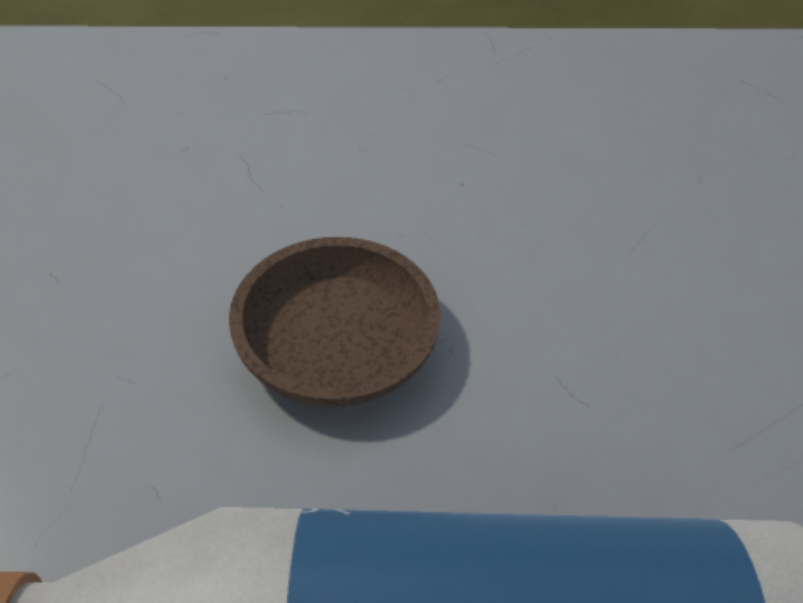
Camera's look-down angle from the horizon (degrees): 49 degrees
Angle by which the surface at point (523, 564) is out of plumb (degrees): 76 degrees
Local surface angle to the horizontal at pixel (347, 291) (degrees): 0 degrees
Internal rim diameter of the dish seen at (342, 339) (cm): 5.3 cm
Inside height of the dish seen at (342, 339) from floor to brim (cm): 1.0 cm
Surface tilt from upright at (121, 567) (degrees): 53 degrees
